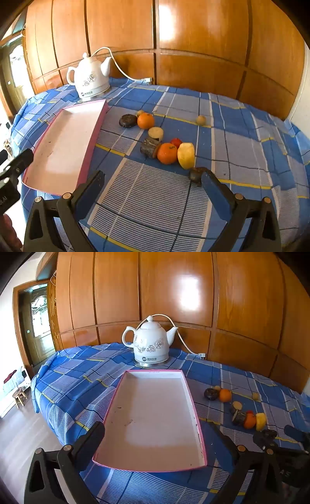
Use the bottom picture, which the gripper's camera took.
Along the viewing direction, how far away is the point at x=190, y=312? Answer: 18.3 in.
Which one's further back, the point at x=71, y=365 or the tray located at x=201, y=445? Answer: The point at x=71, y=365.
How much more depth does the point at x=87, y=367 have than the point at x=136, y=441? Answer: 11.1 in.
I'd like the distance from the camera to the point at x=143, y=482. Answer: 6.2 in.
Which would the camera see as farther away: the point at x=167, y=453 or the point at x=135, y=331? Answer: The point at x=135, y=331.
